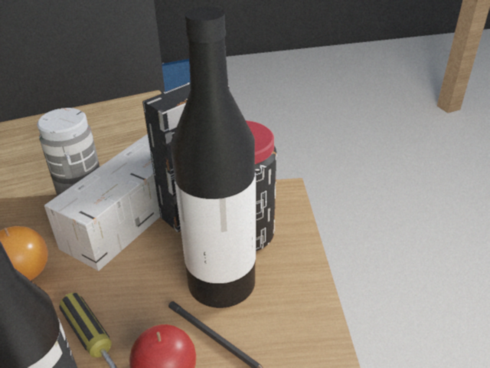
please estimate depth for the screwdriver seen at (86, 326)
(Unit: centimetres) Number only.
48.9
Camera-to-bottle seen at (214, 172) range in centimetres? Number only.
42.4
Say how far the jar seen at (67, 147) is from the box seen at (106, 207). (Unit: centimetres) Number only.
9.3
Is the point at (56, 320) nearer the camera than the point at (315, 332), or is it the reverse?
point at (56, 320)
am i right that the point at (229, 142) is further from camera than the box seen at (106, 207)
Nope.
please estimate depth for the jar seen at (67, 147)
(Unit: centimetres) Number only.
58.9
